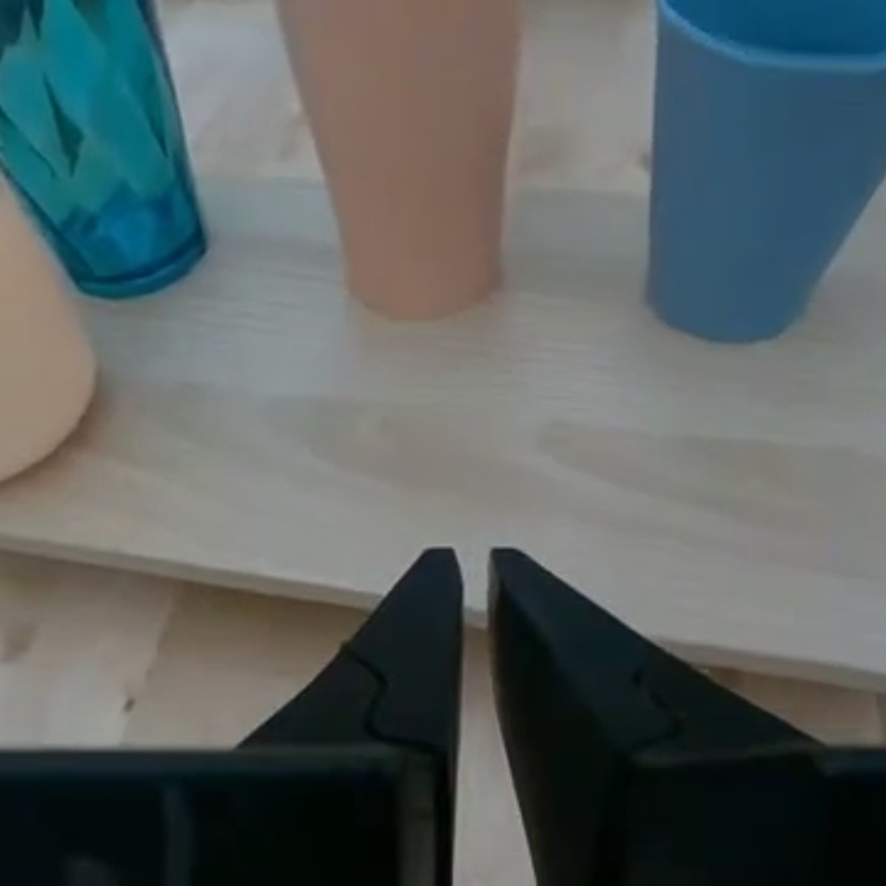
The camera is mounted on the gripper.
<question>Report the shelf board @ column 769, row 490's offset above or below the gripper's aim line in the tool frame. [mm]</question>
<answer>41 mm down.</answer>
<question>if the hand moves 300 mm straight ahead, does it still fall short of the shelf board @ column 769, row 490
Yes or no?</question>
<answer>No.</answer>
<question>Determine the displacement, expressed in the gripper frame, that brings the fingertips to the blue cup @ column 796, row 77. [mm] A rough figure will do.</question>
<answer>86 mm to the right, 75 mm up and 116 mm forward.</answer>
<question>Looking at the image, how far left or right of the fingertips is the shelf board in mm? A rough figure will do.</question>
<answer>105 mm to the right.</answer>
